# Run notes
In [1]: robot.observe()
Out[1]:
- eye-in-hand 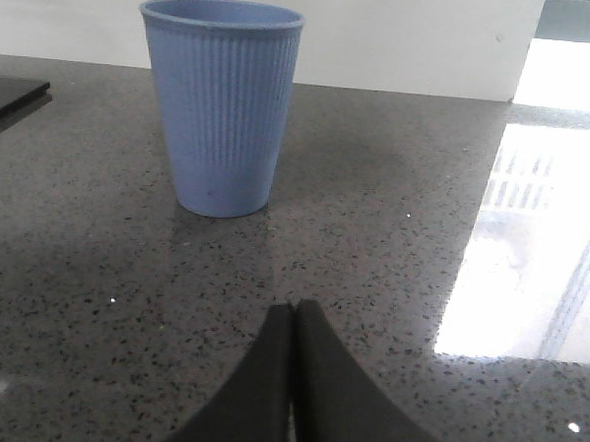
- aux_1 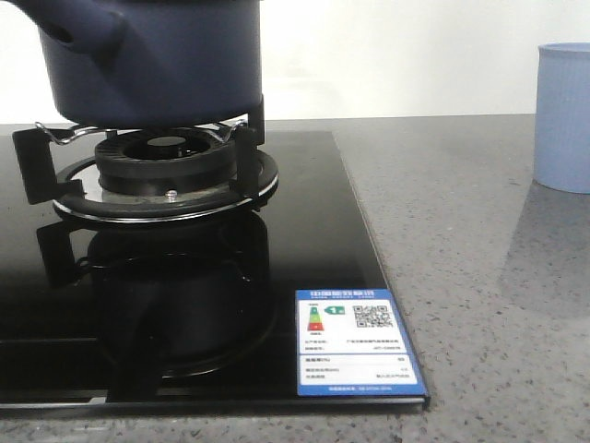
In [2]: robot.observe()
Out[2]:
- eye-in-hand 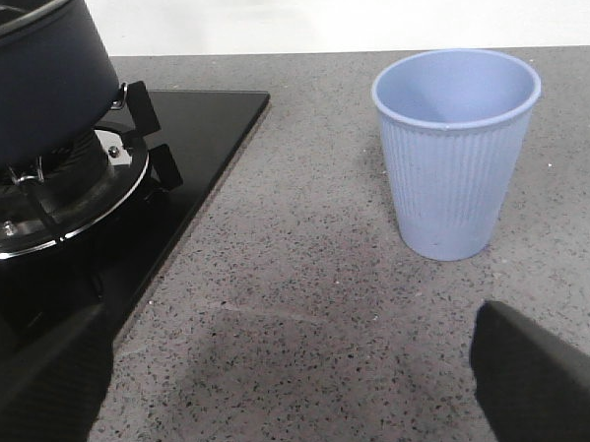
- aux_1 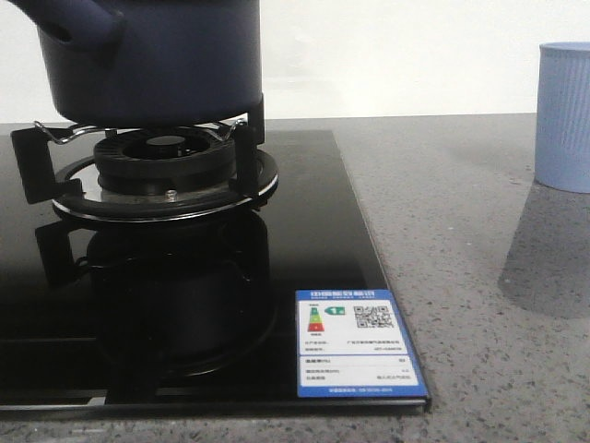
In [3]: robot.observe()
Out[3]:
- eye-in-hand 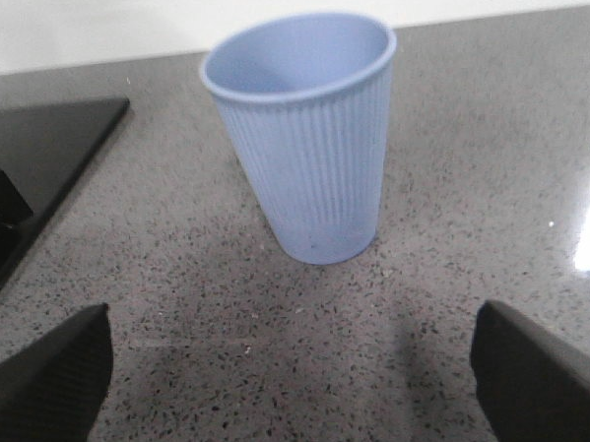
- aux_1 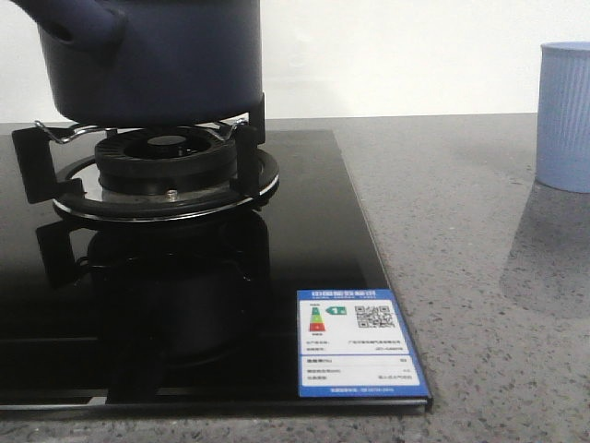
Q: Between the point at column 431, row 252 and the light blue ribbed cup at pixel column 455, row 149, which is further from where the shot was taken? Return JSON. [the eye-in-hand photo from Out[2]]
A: {"estimate": "point at column 431, row 252"}
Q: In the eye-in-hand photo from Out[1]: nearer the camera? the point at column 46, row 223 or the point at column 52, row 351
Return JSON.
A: {"estimate": "point at column 52, row 351"}
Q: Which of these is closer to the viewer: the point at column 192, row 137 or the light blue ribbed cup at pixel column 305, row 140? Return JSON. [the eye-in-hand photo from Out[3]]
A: {"estimate": "light blue ribbed cup at pixel column 305, row 140"}
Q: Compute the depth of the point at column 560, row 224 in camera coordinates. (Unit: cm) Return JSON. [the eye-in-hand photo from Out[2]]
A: {"estimate_cm": 31.0}
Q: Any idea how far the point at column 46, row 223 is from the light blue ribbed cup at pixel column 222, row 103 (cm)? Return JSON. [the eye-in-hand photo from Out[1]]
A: {"estimate_cm": 11.7}
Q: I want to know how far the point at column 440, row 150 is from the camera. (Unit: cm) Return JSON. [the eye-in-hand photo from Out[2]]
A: {"estimate_cm": 23.3}
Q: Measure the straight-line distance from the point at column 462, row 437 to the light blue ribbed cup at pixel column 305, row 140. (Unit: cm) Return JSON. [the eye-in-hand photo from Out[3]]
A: {"estimate_cm": 12.5}
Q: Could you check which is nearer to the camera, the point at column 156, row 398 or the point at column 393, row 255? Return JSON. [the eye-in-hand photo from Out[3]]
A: {"estimate": "point at column 156, row 398"}
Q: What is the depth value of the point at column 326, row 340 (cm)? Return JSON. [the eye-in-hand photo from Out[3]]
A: {"estimate_cm": 22.1}
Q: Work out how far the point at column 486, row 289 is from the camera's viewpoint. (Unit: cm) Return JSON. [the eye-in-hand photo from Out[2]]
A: {"estimate_cm": 28.3}
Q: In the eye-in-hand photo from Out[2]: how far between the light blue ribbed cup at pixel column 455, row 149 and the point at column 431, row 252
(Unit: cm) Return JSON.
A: {"estimate_cm": 8.8}
